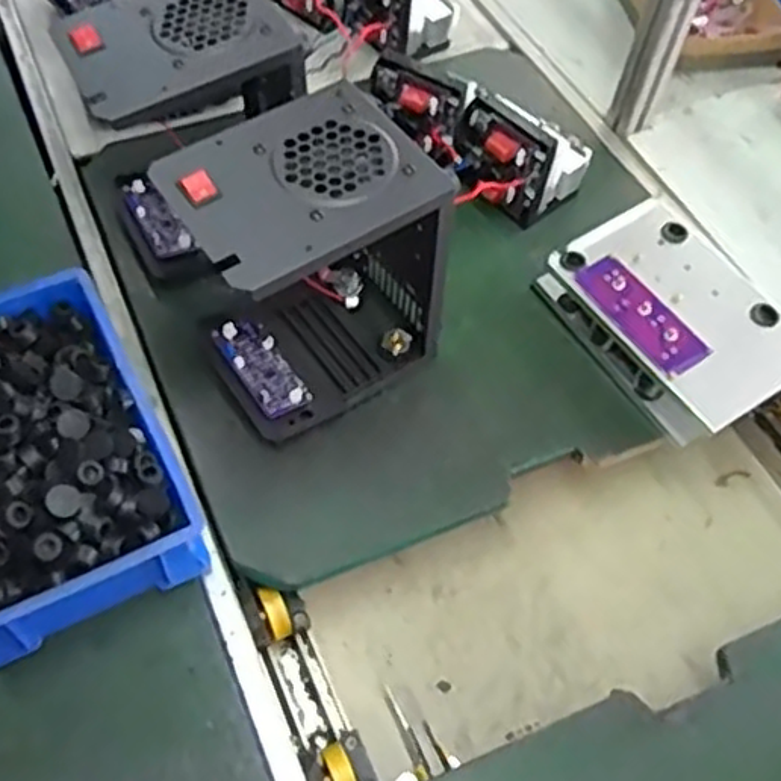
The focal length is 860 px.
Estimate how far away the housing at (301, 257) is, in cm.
73.7
